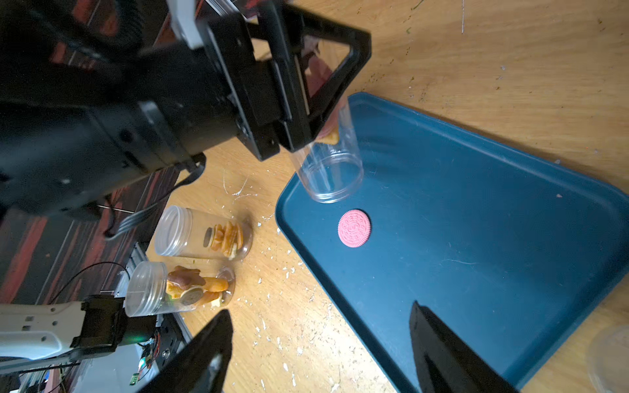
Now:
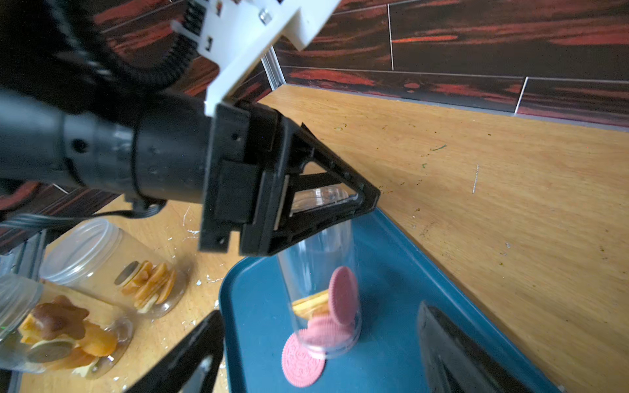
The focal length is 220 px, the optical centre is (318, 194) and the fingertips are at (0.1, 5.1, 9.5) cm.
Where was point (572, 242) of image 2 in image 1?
[568, 30]
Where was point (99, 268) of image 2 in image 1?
[188, 238]
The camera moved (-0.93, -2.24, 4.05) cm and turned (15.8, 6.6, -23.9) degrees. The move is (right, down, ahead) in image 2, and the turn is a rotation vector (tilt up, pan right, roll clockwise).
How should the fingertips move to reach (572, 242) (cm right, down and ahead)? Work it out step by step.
In image 1: (568, 30)
Lens distortion: small
Without the rotation = (568, 30) rotated by (-15.8, -6.6, 23.9) degrees = (524, 204)
Shift in x = 524 - 572 = -48 px
Pixels from centre = 524 - 318 = 206 px
Depth = (focal length * move right - pixels from centre * move ahead) / shift = (220 * (-0.93) - 206 * 4.05) / (-48) = (-204.6 - 834.3) / (-48) = -1038.9 / (-48) = 21.6 cm
Right of the camera ≈ 25.0 cm
Down from the camera ≈ 4.4 cm
From the fingertips = (right, down, depth) - fingertips = (25.0, 4.4, 21.6) - (0.1, 5.1, 9.5) = (24.9, -0.7, 12.1) cm
If I closed now, would that point be between the fingertips? no
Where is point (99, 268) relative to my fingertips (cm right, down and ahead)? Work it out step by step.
In image 1: (188, 238)
Lens distortion: small
Without the rotation = (188, 238) rotated by (-15.8, -6.6, 23.9) degrees = (120, 237)
Shift in y = 237 - 268 = -31 px
Pixels from centre = 237 - 194 = 43 px
Depth = (focal length * move down - pixels from centre * move ahead) / shift = (220 * (-2.24) - 43 * 4.05) / (-31) = (-492.8 - 174.15) / (-31) = -666.95 / (-31) = 21.5 cm
Right of the camera ≈ -21.5 cm
Down from the camera ≈ 6.7 cm
From the fingertips = (right, down, depth) - fingertips = (-21.5, 6.7, 21.5) - (0.1, 5.1, 9.5) = (-21.6, 1.6, 12.0) cm
If I closed now, would that point be between the fingertips? no
